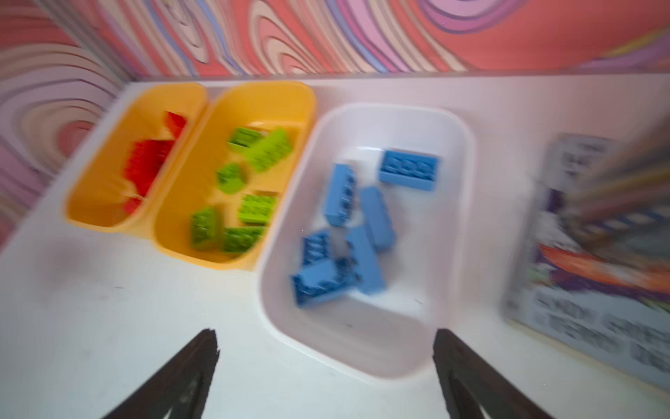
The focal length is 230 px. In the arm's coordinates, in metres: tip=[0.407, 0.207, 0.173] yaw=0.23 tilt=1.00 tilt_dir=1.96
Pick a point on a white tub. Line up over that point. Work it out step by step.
White tub: at (362, 348)
Going straight down, the gripper lands at: (358, 346)
Error right in the picture ≈ 0.004 m
Error up in the picture ≈ -0.001 m
Picture right, in the arm's axes = (cos(yaw), sin(yaw)) = (cos(0.23), sin(0.23)) = (0.974, 0.228)
Picture up, in the arm's axes = (-sin(yaw), cos(yaw)) = (-0.228, 0.974)
Move = error right × picture right + error up × picture up = 0.004 × (0.974, 0.228) + (-0.001) × (-0.228, 0.974) = (0.004, 0.000) m
Goal = tip + move = (0.407, 0.207) + (0.004, 0.000) = (0.411, 0.207) m
Length of the move = √(0.004² + 0.000²) = 0.004 m
Already lined up (within 0.02 m)? 0.004 < 0.02, so yes
